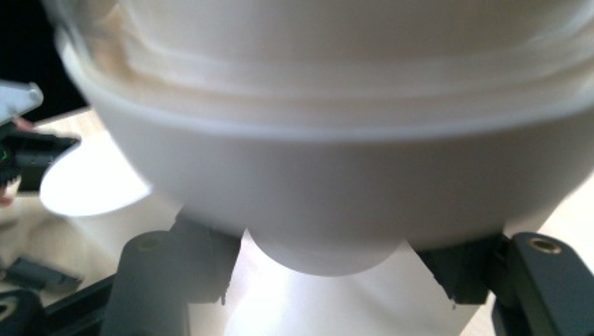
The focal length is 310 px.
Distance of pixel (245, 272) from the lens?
21.3 centimetres
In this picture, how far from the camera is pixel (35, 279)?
18.6 centimetres
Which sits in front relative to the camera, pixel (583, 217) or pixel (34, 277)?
Pixel (34, 277)
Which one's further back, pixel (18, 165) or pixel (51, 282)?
Pixel (18, 165)
